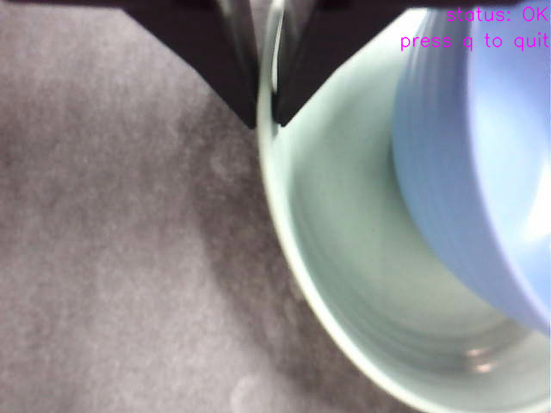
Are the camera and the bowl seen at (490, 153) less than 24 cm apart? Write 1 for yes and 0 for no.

1

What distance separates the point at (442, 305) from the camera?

15.9 cm.

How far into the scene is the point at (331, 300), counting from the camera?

12.8 cm.

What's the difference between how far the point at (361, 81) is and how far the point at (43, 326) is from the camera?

3.5 cm.

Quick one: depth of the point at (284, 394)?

13.9 cm.

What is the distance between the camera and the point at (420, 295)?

15.6 cm.

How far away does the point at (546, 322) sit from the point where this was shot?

10.0 cm.

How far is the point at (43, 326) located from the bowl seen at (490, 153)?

17.3 cm.

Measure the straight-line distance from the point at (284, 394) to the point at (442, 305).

7.3 cm.

